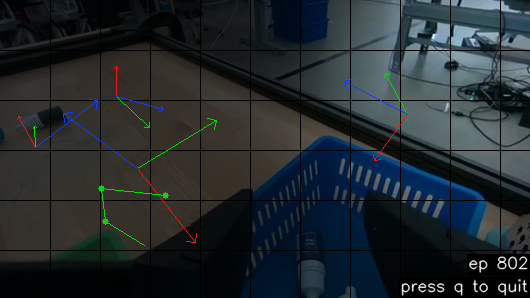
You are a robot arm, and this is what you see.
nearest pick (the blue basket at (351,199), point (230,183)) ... the blue basket at (351,199)
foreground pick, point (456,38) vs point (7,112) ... point (7,112)
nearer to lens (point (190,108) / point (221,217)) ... point (221,217)
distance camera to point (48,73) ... 525 millimetres
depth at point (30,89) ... 474 millimetres
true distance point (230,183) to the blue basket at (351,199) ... 110 millimetres
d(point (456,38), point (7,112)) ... 3055 millimetres
